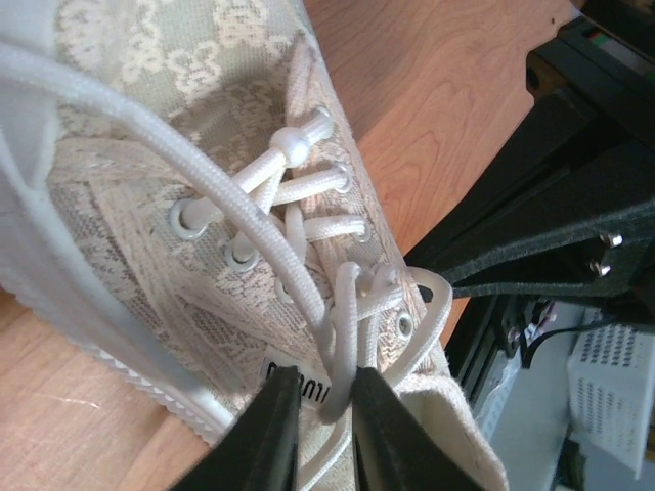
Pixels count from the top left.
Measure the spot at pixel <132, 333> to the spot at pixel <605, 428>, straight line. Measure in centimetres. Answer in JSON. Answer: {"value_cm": 80.0}
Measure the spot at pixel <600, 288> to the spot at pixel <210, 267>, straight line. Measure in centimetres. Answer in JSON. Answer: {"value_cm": 13.5}
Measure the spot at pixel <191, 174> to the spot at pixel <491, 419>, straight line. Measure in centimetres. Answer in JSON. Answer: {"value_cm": 41.1}
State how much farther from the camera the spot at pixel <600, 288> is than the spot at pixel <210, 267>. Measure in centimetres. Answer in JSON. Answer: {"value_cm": 5.0}
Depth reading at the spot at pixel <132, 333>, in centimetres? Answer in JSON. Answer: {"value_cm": 8.5}
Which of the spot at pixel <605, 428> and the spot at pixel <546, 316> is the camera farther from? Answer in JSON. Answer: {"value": "spot at pixel <605, 428>"}
